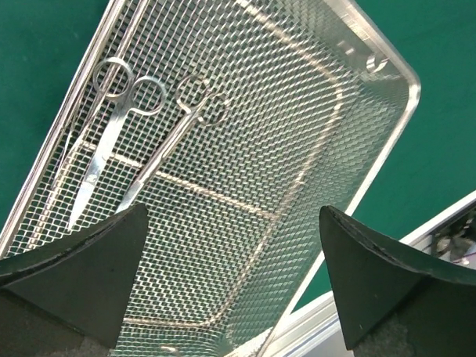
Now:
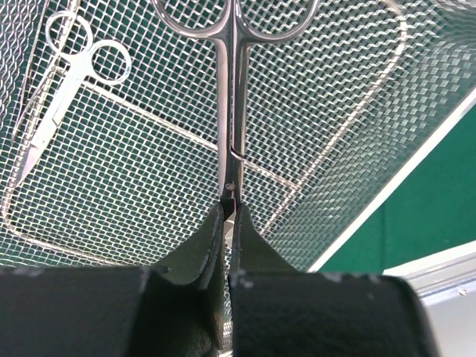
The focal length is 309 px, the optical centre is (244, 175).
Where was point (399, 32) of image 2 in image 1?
[336, 95]
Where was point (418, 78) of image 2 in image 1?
[354, 125]
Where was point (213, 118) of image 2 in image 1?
[210, 170]
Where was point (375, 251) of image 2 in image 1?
hidden
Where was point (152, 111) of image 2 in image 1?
[163, 170]
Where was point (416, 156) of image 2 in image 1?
[366, 179]
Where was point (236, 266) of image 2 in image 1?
on the gripper
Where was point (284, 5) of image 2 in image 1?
[261, 82]
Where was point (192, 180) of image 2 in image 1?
[194, 225]
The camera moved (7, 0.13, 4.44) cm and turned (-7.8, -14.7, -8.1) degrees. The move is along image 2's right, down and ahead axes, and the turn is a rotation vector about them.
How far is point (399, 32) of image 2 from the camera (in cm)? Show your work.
Same point in image 1: (336, 95)
Lens distortion: small
Corrected for the turn = (336, 95) rotated by (7.8, 14.7, 8.1) degrees = (455, 57)
Parallax in x = 455 - 399 = 56 px
Pixels from centre = 455 - 244 = 211 px
Depth = (focal length * move right - pixels from centre * move ahead) / parallax = (309 * 7 - 211 * 4.44) / 56 = (2163 - 936.84) / 56 = 1226.16 / 56 = 21.9 cm
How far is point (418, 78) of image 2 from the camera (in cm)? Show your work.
Same point in image 1: (354, 125)
Lens distortion: small
Corrected for the turn = (354, 125) rotated by (7.8, 14.7, 8.1) degrees = (471, 95)
Parallax in x = 471 - 418 = 53 px
Pixels from centre = 471 - 244 = 227 px
Depth = (focal length * move right - pixels from centre * move ahead) / parallax = (309 * 7 - 227 * 4.44) / 53 = (2163 - 1007.88) / 53 = 1155.12 / 53 = 21.8 cm
